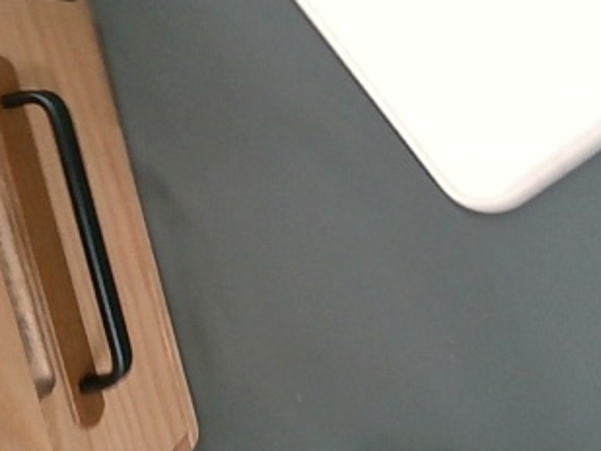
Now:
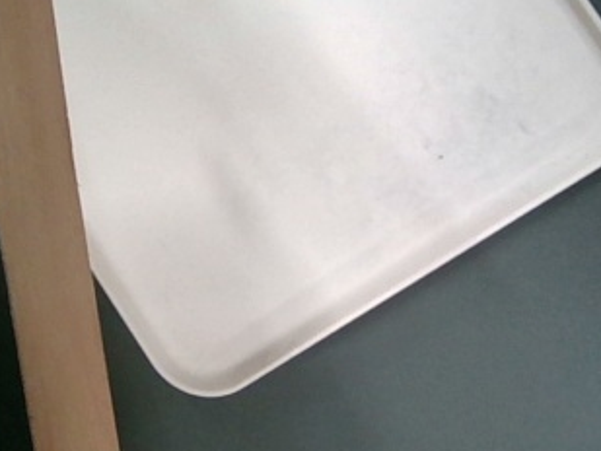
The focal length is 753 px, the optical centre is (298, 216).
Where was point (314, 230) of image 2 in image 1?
[575, 64]
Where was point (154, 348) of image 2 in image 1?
[438, 177]
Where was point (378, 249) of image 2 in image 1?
out of view
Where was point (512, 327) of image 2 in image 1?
out of view
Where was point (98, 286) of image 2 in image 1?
[385, 131]
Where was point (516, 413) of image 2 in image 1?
out of view
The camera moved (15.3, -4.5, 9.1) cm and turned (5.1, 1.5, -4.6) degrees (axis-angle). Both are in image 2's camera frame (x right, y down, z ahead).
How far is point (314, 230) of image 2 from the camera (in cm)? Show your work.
Same point in image 1: (575, 64)
Lens distortion: small
With the camera's turn undone = (575, 64) rotated by (-5.1, -1.5, 4.6) degrees = (558, 155)
Shift in x = 558 − 314 = 244 px
Pixels from centre = 558 − 298 = 260 px
Depth = (focal length × move right − pixels from centre × move ahead) / shift = (753 × 15.3 − 260 × 9.1) / 244 = (11520.9 − 2366) / 244 = 9154.9 / 244 = 37.5 cm
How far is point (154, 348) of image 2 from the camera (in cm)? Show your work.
Same point in image 1: (438, 177)
Lens distortion: small
With the camera's turn undone = (438, 177) rotated by (-5.1, -1.5, 4.6) degrees = (418, 255)
Shift in x = 418 − 154 = 264 px
Pixels from centre = 418 − 298 = 120 px
Depth = (focal length × move right − pixels from centre × move ahead) / shift = (753 × 15.3 − 120 × 9.1) / 264 = (11520.9 − 1092) / 264 = 10428.9 / 264 = 39.5 cm
